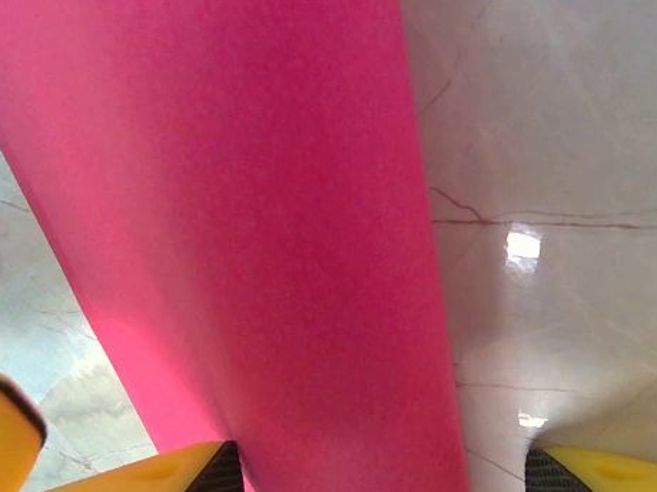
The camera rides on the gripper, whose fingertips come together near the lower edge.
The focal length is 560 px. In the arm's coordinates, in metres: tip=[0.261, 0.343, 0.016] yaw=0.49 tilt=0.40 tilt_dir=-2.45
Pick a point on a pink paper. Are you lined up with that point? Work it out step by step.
Pink paper: at (185, 76)
Going straight down, the gripper lands at: (390, 468)
Offset right in the image ≈ -0.023 m
Offset up in the image ≈ 0.062 m
Image right, in the arm's axes = (cos(yaw), sin(yaw)) = (cos(0.49), sin(0.49)) = (0.882, 0.471)
Image up, in the arm's axes = (-sin(yaw), cos(yaw)) = (-0.471, 0.882)
Move = offset right × image right + offset up × image up = -0.023 × (0.882, 0.471) + 0.062 × (-0.471, 0.882) = (-0.049, 0.044) m
Goal = tip + move = (0.261, 0.343) + (-0.049, 0.044) = (0.212, 0.387) m
Length of the move = √((-0.049)² + 0.044²) = 0.066 m
Lined up (within 0.02 m)? 0.066 ≥ 0.02, so no
